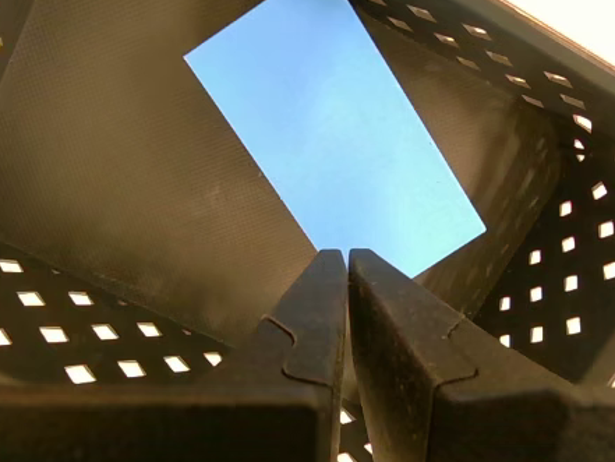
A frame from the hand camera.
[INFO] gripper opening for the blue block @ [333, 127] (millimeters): 46
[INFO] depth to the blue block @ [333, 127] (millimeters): 157
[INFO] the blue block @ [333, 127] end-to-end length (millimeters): 92
